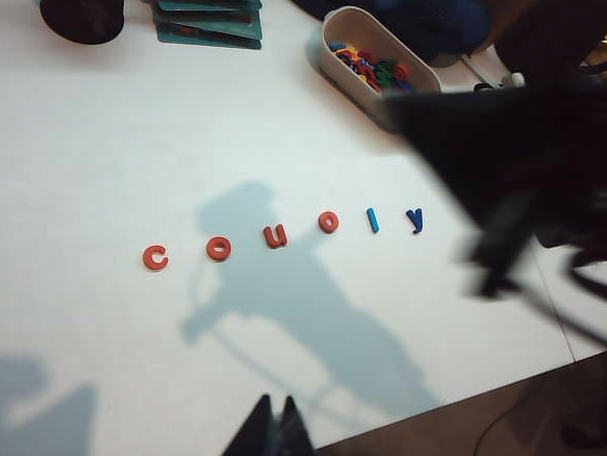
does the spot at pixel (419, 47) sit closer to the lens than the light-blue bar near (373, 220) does no
